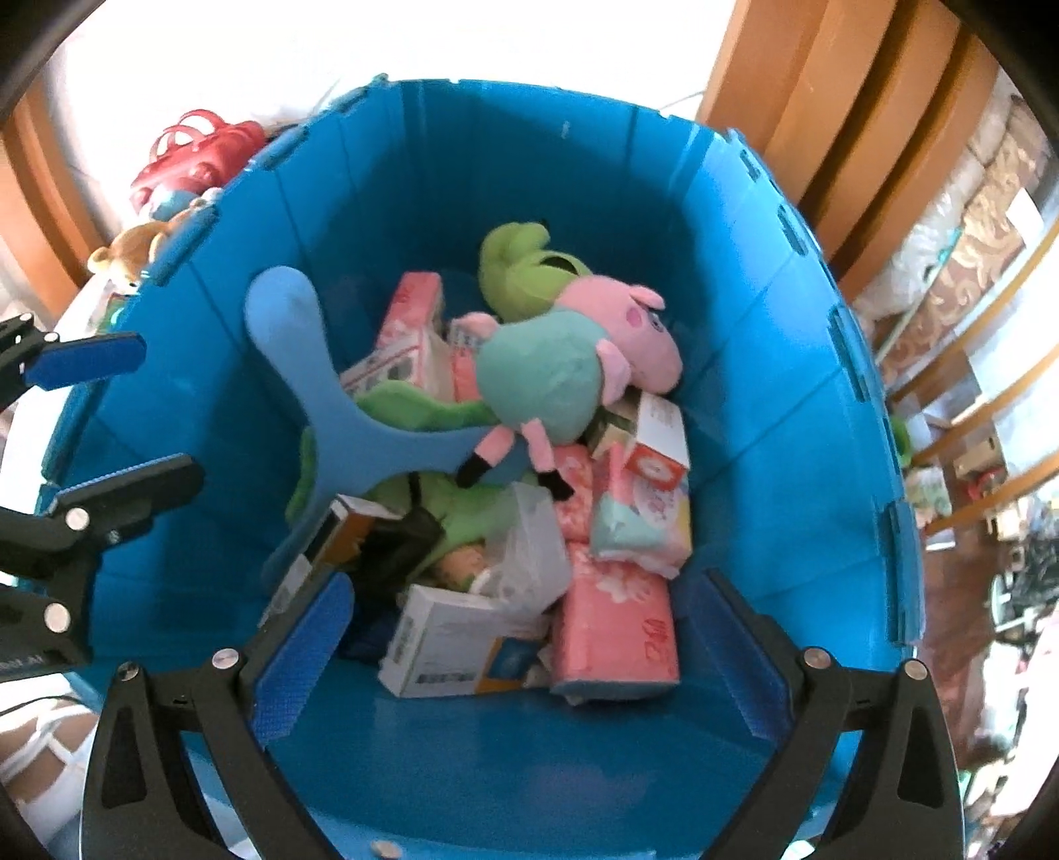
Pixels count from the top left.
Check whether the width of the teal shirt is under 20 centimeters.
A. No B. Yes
B. Yes
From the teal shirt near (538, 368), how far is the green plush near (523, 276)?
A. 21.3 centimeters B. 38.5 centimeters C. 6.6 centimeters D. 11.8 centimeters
D. 11.8 centimeters
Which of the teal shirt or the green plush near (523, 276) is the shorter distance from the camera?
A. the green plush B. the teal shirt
B. the teal shirt
